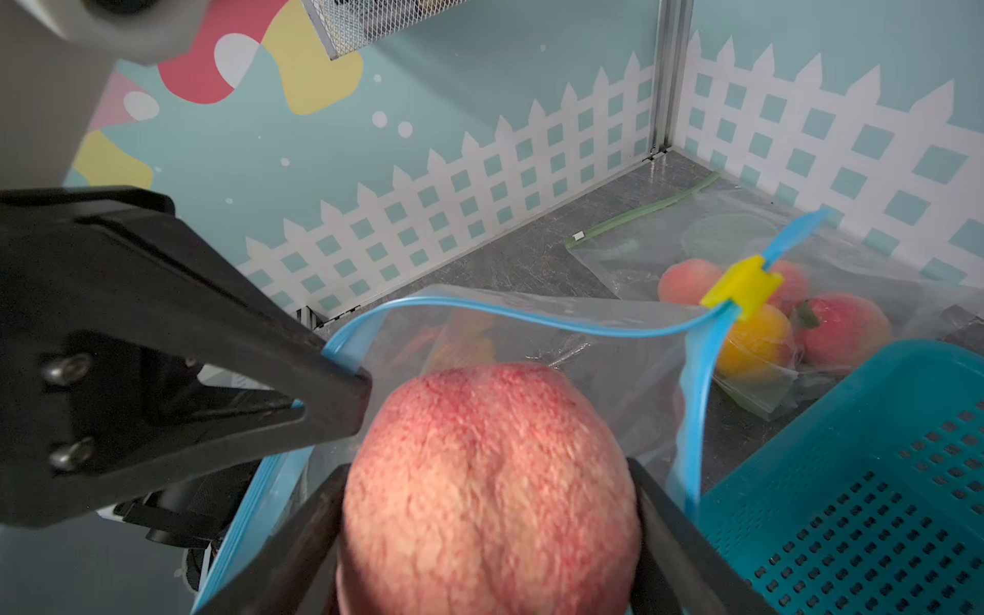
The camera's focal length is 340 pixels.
Sliding the camera sideways to centre the teal basket @ (845, 519), which way should it move, right or left?
Answer: right
Which image direction, right or left, takes a centred tool away from the teal basket @ (845, 519)?
Answer: left
